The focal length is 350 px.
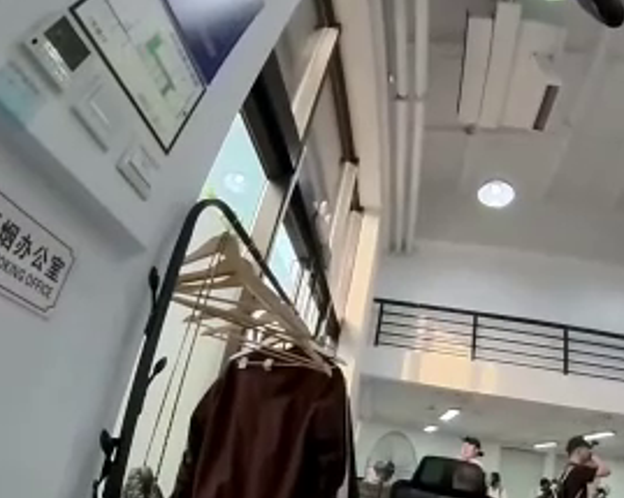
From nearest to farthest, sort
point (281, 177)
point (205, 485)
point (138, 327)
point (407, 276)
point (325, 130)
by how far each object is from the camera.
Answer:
1. point (138, 327)
2. point (205, 485)
3. point (281, 177)
4. point (325, 130)
5. point (407, 276)

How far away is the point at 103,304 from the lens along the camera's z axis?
527 mm

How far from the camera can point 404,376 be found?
16.873 feet

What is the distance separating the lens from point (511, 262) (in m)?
5.86

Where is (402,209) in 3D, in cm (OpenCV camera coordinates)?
(141.6, -64.3, 558.1)

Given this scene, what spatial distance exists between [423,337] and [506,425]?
7.213 feet

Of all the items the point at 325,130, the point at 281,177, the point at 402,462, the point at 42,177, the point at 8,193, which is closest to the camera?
the point at 8,193

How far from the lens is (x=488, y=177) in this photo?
17.740 feet

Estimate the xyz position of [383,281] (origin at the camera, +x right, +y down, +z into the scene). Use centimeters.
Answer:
(125.9, 54.3, 609.1)

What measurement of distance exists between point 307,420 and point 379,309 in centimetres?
501.5

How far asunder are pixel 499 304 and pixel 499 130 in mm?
2714

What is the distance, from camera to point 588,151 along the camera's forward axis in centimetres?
448.5

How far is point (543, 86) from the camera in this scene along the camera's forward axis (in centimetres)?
352.9

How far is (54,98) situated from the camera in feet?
1.31

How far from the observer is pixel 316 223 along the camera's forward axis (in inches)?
108.90

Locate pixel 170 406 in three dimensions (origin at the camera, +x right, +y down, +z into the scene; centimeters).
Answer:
(-47.9, 51.6, 102.7)

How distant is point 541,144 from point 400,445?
4.54m

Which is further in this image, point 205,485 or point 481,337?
point 481,337

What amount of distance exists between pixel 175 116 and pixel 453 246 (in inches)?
245.57

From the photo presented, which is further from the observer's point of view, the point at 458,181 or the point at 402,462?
the point at 458,181

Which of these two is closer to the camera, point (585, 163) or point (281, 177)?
point (281, 177)

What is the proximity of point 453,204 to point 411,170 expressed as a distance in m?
1.54

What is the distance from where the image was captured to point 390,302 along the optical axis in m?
5.78
